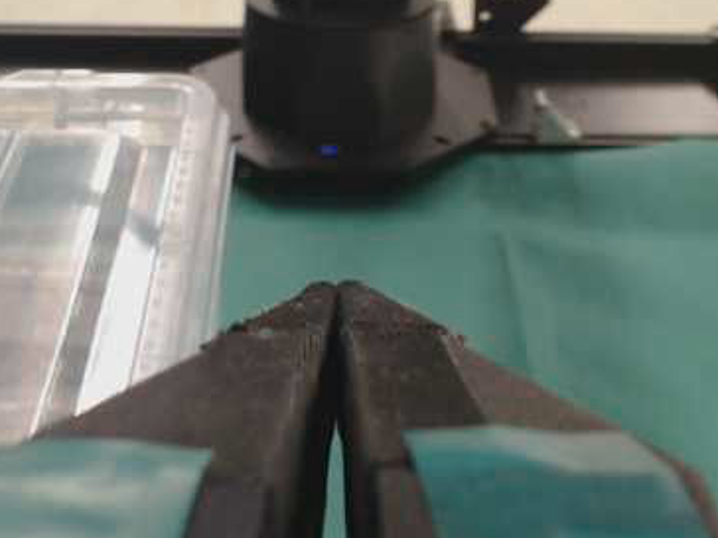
Given the spot at pixel x=632, y=4 and the spot at pixel x=507, y=257, return the one closer to the camera. Use a full sentence.
Out of the spot at pixel x=632, y=4 and the spot at pixel x=507, y=257, closest to the camera is the spot at pixel x=507, y=257.
So how far is the spot at pixel x=616, y=320 from the spot at pixel x=452, y=207? No need to be exact. Use a full sentence.
From the spot at pixel x=616, y=320 to the spot at pixel x=452, y=207 it is 14 centimetres.
From where this photo was taken, how far away is the spot at pixel x=492, y=251? No need to be exact. Use a full sentence.
From where the picture was taken, the spot at pixel x=492, y=251 is about 73 centimetres away.
Please report the distance between the lens and the spot at pixel x=646, y=160. No need to be exact. Use a full sentence.
The estimated depth of the spot at pixel x=646, y=160 from the camera is 80 centimetres.
